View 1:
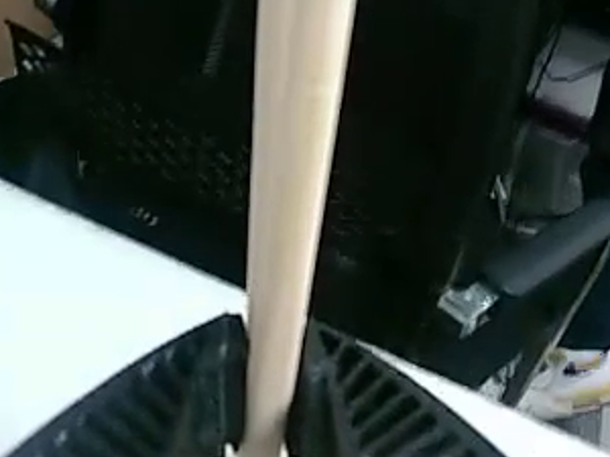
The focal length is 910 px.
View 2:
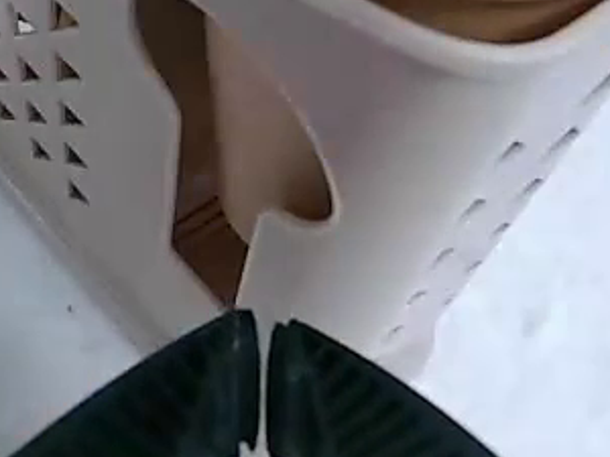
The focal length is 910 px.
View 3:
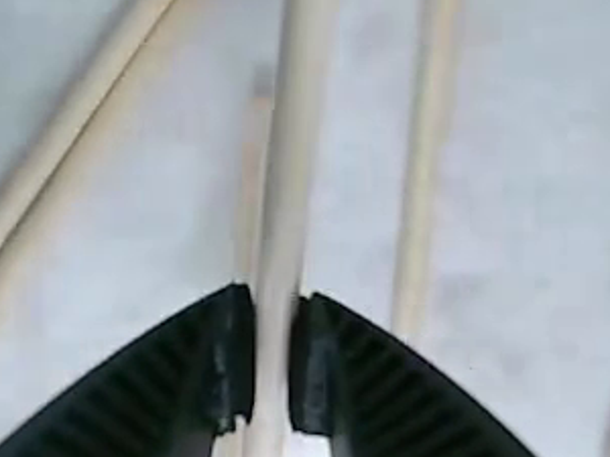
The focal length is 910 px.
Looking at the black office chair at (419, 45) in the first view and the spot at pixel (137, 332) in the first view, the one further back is the black office chair at (419, 45) in the first view.
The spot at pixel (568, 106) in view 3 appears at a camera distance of 18.0 centimeters.
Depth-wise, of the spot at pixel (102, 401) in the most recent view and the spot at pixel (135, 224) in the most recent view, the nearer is the spot at pixel (102, 401) in the most recent view.
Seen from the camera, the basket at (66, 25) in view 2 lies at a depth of 17.3 centimeters.
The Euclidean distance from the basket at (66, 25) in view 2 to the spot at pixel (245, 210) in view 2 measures 4.9 centimeters.
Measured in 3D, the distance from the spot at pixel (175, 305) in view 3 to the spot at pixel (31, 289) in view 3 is 2.9 centimeters.
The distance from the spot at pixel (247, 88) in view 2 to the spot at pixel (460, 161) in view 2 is 3.7 centimeters.
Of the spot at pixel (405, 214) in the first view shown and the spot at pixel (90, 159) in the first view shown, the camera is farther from the spot at pixel (90, 159) in the first view shown.
